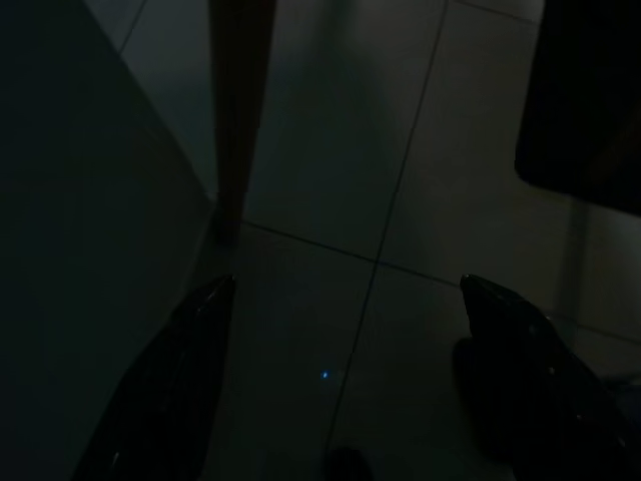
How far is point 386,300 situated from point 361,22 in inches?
21.93

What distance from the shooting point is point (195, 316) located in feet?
0.286

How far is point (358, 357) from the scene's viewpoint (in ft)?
2.067

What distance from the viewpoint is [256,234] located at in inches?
26.35

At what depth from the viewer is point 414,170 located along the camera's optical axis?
2.327 feet

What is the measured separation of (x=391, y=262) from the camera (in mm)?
666

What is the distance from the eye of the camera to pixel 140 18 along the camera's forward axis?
76.0cm

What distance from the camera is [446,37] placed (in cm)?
79.2

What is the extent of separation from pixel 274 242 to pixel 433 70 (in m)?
0.457

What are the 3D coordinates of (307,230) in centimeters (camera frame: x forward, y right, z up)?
(67.6, -2.2, 1.8)

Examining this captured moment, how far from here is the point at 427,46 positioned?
787 millimetres

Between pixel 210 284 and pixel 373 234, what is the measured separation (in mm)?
583

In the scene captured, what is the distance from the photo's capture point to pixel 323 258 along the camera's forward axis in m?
0.668

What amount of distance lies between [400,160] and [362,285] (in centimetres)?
23.4

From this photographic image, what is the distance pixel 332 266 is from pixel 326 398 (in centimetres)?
20.7

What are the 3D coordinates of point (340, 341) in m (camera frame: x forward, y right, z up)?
(0.636, 0.030, -0.157)

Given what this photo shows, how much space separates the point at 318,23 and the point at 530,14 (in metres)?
0.432

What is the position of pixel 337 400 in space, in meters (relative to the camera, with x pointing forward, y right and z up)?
(0.614, 0.025, -0.243)
